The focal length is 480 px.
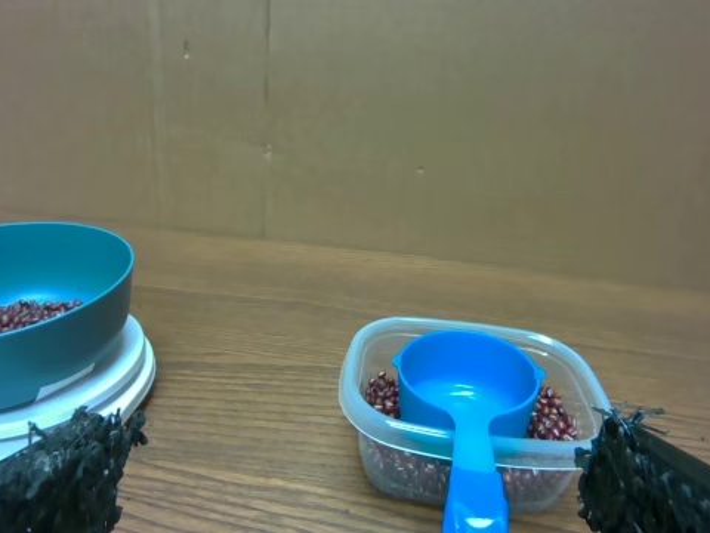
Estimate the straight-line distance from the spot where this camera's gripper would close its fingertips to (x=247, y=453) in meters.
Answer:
0.257

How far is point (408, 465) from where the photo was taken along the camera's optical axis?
0.276 m

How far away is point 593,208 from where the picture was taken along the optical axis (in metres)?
0.585

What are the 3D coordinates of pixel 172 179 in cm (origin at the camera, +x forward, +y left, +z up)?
(63.7, 24.2, 11.5)

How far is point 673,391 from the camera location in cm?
41.2

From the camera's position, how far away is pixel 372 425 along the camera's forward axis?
0.844ft

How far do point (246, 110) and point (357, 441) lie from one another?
42.5cm

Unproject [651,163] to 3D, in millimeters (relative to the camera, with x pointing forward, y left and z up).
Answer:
(556, -350, 121)

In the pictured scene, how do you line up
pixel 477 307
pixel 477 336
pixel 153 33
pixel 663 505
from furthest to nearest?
1. pixel 153 33
2. pixel 477 307
3. pixel 477 336
4. pixel 663 505

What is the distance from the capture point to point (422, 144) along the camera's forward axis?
580 millimetres

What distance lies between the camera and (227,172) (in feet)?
2.048

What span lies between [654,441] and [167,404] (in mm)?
345

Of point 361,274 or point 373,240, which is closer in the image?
point 361,274

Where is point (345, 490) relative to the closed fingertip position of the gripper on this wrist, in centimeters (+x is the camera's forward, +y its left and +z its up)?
(20.6, 0.7, -10.6)

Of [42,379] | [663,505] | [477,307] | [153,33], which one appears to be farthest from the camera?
[153,33]

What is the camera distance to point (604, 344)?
1.552 feet

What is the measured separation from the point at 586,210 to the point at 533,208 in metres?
0.065

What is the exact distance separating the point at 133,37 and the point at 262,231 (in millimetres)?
277

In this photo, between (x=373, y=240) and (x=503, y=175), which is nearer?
(x=503, y=175)

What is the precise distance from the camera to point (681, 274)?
0.606 meters

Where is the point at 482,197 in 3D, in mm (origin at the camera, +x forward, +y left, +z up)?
(597, -160, 86)

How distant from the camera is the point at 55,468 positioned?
0.074m

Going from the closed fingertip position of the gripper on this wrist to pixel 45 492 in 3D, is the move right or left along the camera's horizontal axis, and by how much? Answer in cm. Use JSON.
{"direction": "left", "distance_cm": 4.8}

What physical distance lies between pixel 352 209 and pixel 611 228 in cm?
32.7

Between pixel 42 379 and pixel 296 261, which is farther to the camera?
pixel 296 261

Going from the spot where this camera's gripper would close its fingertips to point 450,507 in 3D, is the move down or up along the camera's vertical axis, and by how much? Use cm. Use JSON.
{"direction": "down", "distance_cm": 6.7}

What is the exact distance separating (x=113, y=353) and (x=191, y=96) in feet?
1.206
